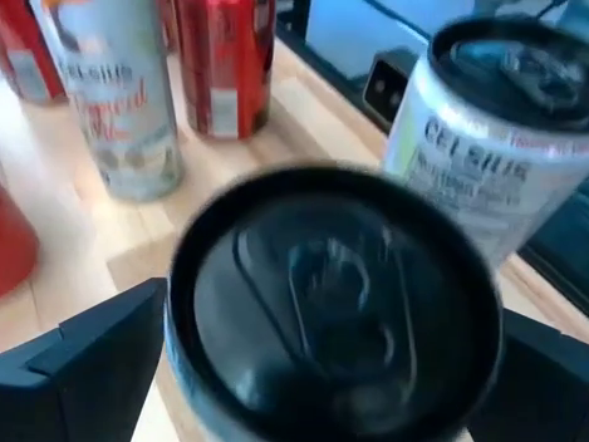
- Moving the smooth red can located at [6, 18] so it sits at the silver can located at [523, 101]: farther from the camera, or closer to the camera?
[a] closer
[b] farther
- [a]
- Judging by the photo, is the silver can located at [523, 101] more to the left or more to the right than the smooth red can located at [6, 18]?
[a] right
[b] left
- [a]
- Tell me whether the smooth red can located at [6, 18] needs to go down or up in the image to reach the silver can located at [523, 101].
[a] up
[b] down
- [b]
